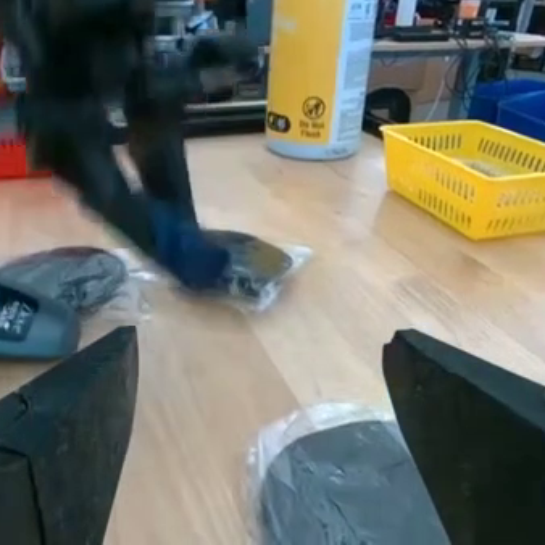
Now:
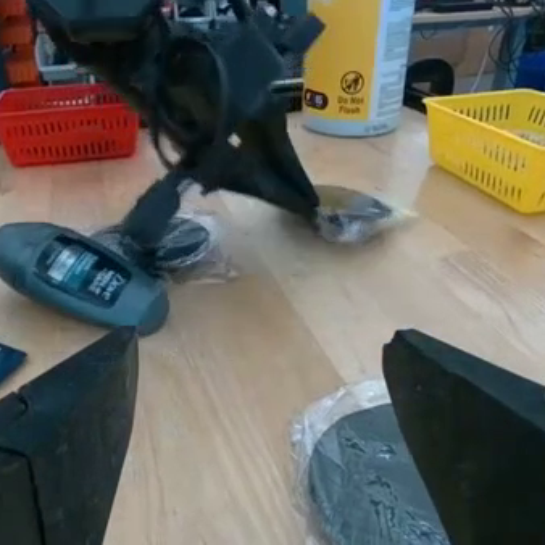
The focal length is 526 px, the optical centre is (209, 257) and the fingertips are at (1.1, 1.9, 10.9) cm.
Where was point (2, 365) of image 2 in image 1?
out of view
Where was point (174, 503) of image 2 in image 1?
[127, 527]
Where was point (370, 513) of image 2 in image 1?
[319, 536]
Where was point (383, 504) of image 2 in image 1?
[332, 527]
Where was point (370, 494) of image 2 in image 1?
[320, 517]
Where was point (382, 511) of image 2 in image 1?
[331, 534]
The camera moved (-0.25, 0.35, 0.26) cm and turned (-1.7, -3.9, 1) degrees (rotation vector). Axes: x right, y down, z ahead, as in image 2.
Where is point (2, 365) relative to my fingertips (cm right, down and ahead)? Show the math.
In image 1: out of view, so can't triangulate
Depth by eye ≈ 25.9 cm
Right of the camera = (x − centre x) × depth / focal length = (2 − 209) × 25.9 / 526 = -10.2 cm
Down from the camera = (y − centre y) × depth / focal length = (365 − 257) × 25.9 / 526 = 5.3 cm
From the fingertips = (right, down, depth) − fingertips = (-10.2, 5.3, 25.9) − (1.1, 1.9, 10.9) = (-11.3, 3.4, 15.0) cm
If I closed now, would that point be between the fingertips? no
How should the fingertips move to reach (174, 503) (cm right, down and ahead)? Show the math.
In image 1: (127, 527)
Lens distortion: small
Corrected for the turn = (127, 527) rotated by (1.7, 3.9, -1) degrees = (169, 507)
Parallax in x = 169 − 174 = -5 px, too small to triangulate
Depth by eye ≈ 19.7 cm
Right of the camera = (x − centre x) × depth / focal length = (174 − 209) × 19.7 / 526 = -1.3 cm
Down from the camera = (y − centre y) × depth / focal length = (503 − 257) × 19.7 / 526 = 9.2 cm
From the fingertips = (right, down, depth) − fingertips = (-1.3, 9.2, 19.7) − (1.1, 1.9, 10.9) = (-2.4, 7.3, 8.8) cm
If I closed now, would that point be between the fingertips? no
